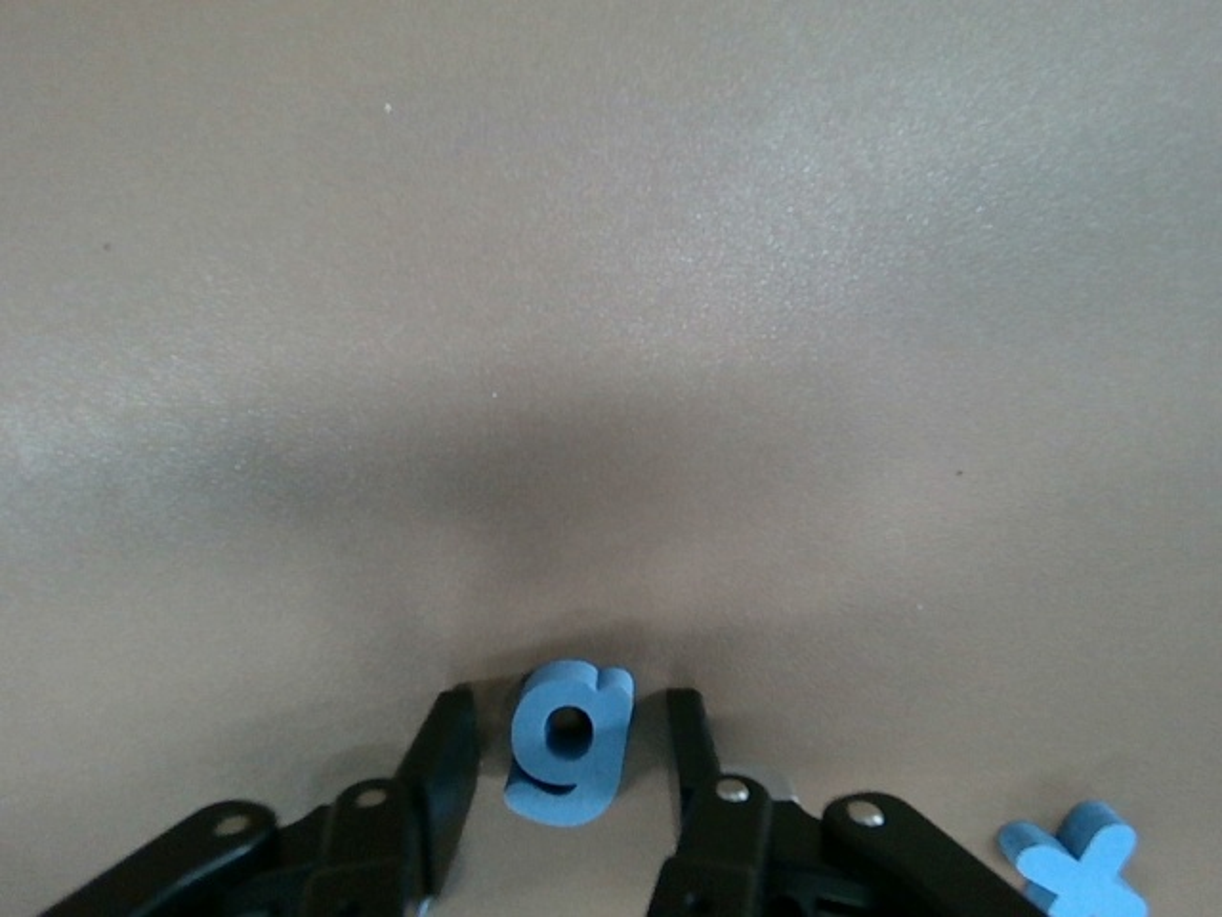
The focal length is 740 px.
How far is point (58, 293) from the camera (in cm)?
14.6
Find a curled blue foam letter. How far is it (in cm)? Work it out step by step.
Pixel: (575, 707)
Opposite edges: (554, 823), (581, 661)
Span in pixels = sqrt((581 - 554)**2 + (823 - 661)**2) = 164 px
True span ~ 3.4 cm
Distance = focal length * true span / span in pixels = 740 * 3.4 / 164 = 15.3 cm
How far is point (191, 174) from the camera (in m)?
0.141
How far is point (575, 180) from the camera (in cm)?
13.9
